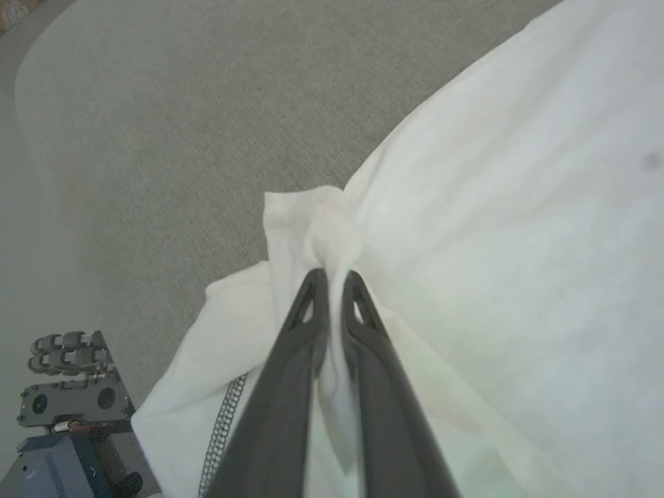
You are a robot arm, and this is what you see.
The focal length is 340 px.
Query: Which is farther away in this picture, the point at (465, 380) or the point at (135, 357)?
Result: The point at (135, 357)
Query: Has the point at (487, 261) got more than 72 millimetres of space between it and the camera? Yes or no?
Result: Yes
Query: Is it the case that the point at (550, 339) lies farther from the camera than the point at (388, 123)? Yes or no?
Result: No
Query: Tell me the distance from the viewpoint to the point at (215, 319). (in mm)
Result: 153 millimetres
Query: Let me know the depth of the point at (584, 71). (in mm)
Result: 168 millimetres
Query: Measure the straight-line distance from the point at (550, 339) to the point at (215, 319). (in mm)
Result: 139 millimetres
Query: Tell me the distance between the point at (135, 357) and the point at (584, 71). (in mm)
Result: 274 millimetres
